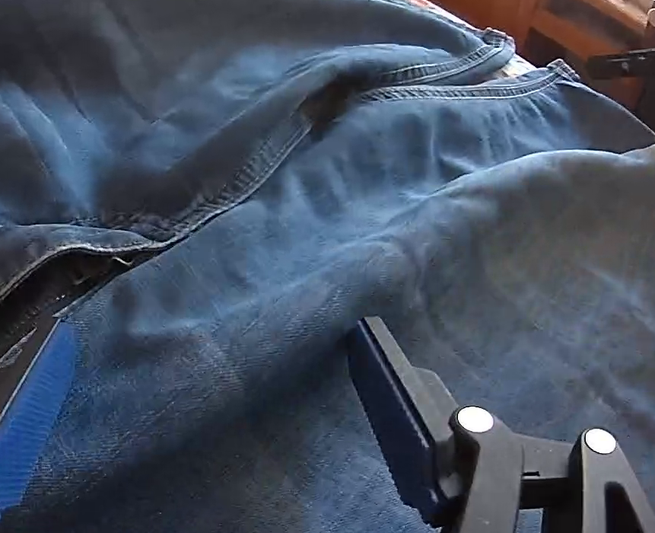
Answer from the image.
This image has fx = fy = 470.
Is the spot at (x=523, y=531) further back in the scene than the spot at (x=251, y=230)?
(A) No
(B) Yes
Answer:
(A) No
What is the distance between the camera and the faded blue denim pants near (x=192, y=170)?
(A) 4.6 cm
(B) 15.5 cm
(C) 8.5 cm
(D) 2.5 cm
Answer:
(B) 15.5 cm
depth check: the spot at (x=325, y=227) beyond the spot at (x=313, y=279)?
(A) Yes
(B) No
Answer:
(A) Yes
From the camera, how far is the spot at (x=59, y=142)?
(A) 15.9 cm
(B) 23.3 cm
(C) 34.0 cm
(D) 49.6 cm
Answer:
(A) 15.9 cm
